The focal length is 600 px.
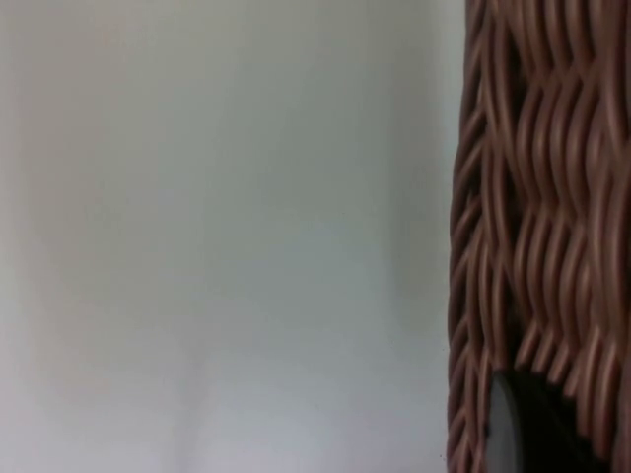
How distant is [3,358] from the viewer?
10.27 inches

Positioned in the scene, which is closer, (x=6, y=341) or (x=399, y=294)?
(x=6, y=341)

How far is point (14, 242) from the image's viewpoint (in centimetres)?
26.0

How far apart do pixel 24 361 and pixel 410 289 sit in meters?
0.20

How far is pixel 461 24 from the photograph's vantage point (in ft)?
1.15

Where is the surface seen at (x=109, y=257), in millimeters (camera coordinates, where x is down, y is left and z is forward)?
(5, 95, 277)

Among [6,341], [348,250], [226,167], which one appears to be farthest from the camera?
[348,250]

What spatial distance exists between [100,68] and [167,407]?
16.0 cm

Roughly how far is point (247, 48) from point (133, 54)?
55mm

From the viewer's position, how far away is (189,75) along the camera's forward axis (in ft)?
0.94

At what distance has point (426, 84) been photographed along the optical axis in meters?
0.34

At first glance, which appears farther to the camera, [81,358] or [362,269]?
[362,269]

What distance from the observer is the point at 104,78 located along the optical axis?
0.27m

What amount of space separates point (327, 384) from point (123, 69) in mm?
189

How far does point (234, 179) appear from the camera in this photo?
29.9cm

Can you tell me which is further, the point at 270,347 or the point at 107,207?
the point at 270,347

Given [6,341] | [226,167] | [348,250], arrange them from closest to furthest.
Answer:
[6,341], [226,167], [348,250]

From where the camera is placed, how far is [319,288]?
0.32m

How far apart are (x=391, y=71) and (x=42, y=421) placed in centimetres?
24.6

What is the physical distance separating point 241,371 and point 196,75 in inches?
5.80

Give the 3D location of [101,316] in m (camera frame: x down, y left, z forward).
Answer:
(0.032, 0.099, 0.277)

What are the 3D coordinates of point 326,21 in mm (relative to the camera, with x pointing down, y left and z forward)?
(-117, -4, 315)

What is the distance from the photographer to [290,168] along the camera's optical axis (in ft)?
1.02
